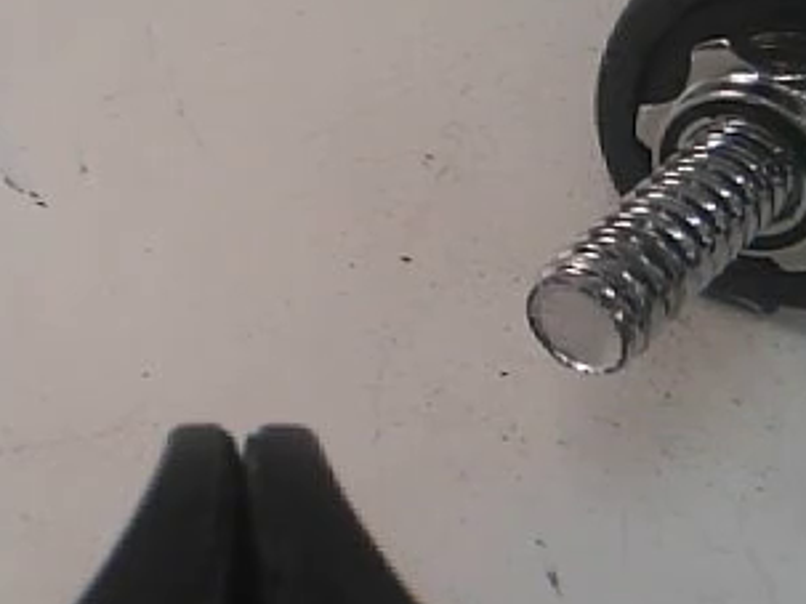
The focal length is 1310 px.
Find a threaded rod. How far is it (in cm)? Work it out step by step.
Position in the image: (732, 179)
Opposite edges: (624, 202), (705, 286)
Size in pixels = √((705 - 624)² + (286 - 202)²) = 117 px
Physical size ≈ 2.0 cm
Depth = focal length × physical size / size in pixels = 1310 × 2.0 / 117 = 22.4 cm
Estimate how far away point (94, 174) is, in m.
0.300
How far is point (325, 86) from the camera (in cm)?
33.6
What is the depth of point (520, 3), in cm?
37.6
